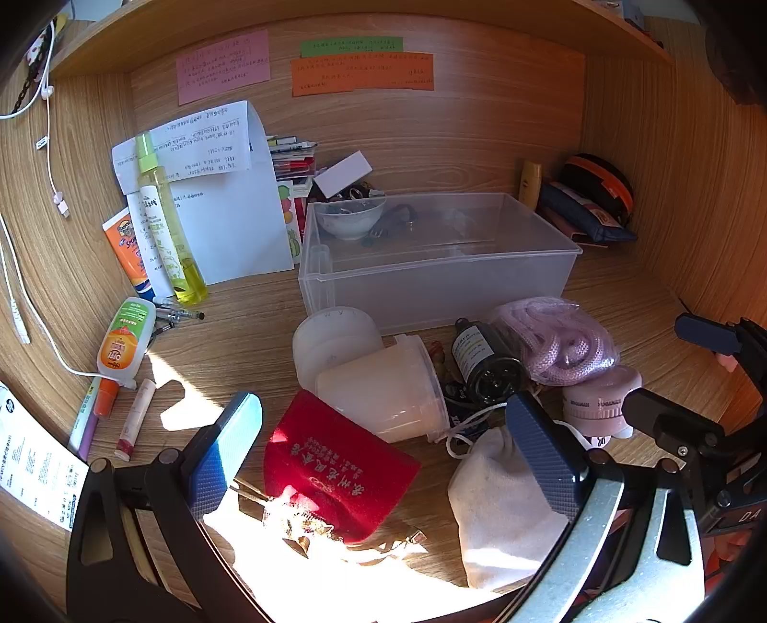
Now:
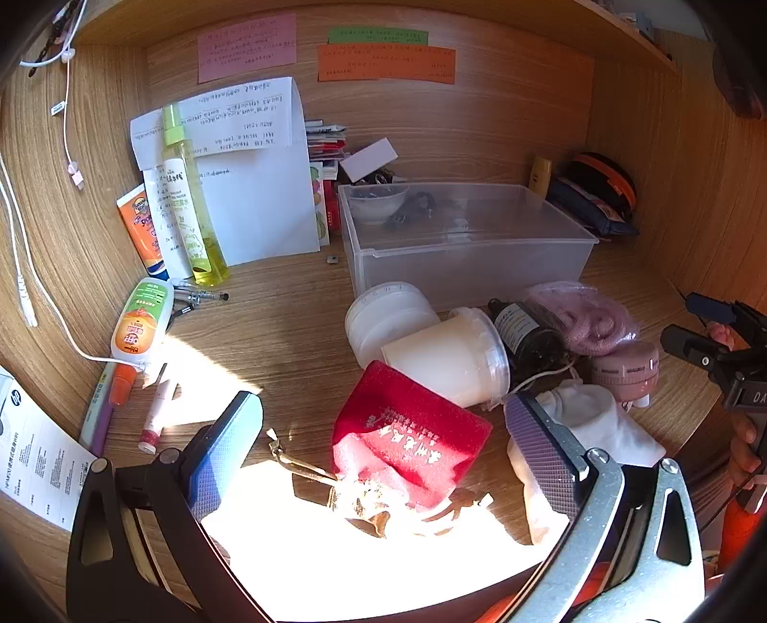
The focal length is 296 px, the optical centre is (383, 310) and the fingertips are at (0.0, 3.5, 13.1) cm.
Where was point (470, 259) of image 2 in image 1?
[437, 277]
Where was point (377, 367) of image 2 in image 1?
[303, 396]
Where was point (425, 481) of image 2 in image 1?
[351, 512]
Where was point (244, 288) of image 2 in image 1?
[219, 307]
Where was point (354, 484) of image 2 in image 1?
[283, 506]
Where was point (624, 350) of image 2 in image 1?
[600, 378]
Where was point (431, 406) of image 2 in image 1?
[354, 439]
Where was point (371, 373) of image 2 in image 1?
[297, 402]
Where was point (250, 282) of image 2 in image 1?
[226, 302]
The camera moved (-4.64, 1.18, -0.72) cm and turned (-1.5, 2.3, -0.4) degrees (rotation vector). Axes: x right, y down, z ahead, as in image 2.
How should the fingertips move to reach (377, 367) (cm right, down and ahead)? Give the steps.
Same point in image 1: (303, 396)
Lens distortion: small
With the camera's turn undone = (303, 396) rotated by (1.5, -2.3, 0.4) degrees = (290, 388)
Shift in x = 290 − 377 = -87 px
Pixels from centre = 290 − 383 = -93 px
Depth = (focal length × move right − pixels from centre × move ahead) ÷ shift = (296 × (-4.64) − (-93) × (-0.72)) ÷ (-87) = (-1373.44 − 66.96) ÷ (-87) = -1440.4 ÷ (-87) = 16.6 cm
Right of the camera = (x − centre x) × depth ÷ focal length = (377 − 383) × 16.6 ÷ 296 = -0.3 cm
Down from the camera = (y − centre y) × depth ÷ focal length = (367 − 310) × 16.6 ÷ 296 = 3.2 cm
Offset = (right, down, depth) − fingertips = (-0.3, 3.2, 16.6) − (0.0, 3.5, 13.1) = (-0.3, -0.3, 3.5) cm
Would the fingertips close on that exact spot? no
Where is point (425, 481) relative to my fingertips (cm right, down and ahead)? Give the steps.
Same point in image 1: (351, 512)
Lens distortion: too large to triangulate
Depth ≈ 14.0 cm
Right of the camera ≈ 2.3 cm
Down from the camera ≈ 9.3 cm
Offset = (right, down, depth) − fingertips = (2.3, 9.3, 14.0) − (0.0, 3.5, 13.1) = (2.3, 5.8, 0.9) cm
Would the fingertips close on that exact spot? no
